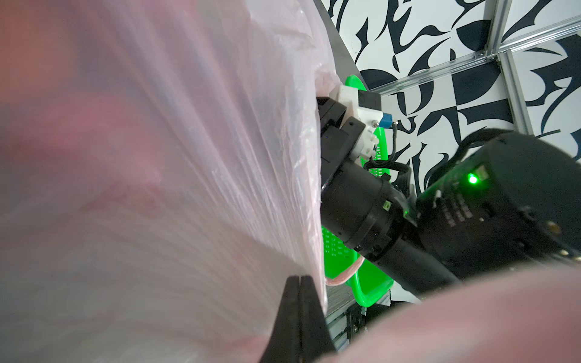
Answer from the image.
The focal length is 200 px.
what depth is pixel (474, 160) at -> 113 millimeters
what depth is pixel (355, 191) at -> 150 millimeters
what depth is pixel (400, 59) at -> 783 millimeters
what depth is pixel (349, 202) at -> 149 millimeters
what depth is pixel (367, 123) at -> 201 millimeters
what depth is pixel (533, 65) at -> 662 millimeters
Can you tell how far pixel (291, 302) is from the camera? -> 76 millimeters
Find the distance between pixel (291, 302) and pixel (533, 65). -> 1043 millimeters
